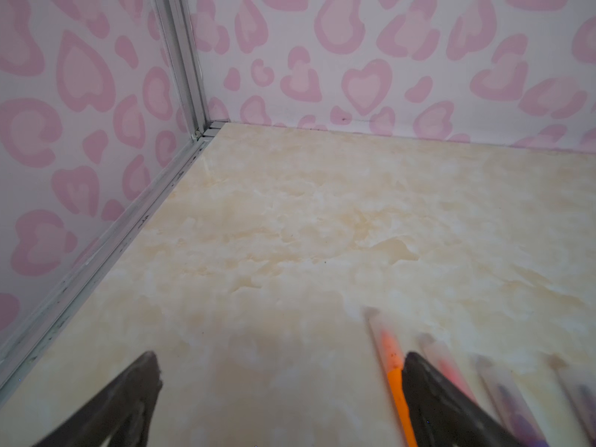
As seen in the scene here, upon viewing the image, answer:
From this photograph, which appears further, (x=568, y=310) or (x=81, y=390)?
(x=568, y=310)

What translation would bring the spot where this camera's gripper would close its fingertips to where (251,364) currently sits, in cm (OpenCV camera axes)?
(-2.5, 4.4, 8.5)

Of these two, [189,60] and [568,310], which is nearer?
[568,310]

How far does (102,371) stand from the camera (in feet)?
0.553

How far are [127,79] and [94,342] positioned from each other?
306 millimetres

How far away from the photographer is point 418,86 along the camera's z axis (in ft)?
1.290

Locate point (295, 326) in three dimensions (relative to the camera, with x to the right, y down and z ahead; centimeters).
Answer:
(-0.3, 7.6, 19.9)

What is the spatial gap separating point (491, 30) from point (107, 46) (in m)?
0.478

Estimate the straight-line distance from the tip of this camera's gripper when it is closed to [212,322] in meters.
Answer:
0.123

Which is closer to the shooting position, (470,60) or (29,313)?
(29,313)

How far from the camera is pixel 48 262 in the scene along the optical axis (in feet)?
0.819

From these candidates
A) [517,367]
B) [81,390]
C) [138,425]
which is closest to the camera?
[138,425]

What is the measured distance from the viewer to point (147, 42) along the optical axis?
339mm

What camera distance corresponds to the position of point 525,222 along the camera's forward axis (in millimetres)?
287

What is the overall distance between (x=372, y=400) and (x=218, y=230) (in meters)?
0.194

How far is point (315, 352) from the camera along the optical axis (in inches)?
7.33

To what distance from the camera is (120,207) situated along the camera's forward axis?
0.332 m

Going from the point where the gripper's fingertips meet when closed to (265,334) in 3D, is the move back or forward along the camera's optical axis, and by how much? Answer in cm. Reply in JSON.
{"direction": "forward", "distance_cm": 9.9}

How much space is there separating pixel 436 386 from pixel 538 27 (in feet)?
1.475

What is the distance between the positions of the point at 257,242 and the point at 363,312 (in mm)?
117

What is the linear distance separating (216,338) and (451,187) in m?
0.310

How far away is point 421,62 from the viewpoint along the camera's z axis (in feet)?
1.224

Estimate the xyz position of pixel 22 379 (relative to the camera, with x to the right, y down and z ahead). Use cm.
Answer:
(-19.7, 10.4, 16.2)

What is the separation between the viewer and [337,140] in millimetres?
398

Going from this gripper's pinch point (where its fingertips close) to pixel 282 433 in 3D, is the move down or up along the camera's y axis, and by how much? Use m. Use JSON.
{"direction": "down", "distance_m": 0.070}

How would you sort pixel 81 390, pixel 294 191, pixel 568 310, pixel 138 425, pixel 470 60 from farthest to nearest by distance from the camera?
pixel 470 60, pixel 294 191, pixel 568 310, pixel 81 390, pixel 138 425

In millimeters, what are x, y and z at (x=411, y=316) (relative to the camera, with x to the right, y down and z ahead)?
(90, 70, 209)
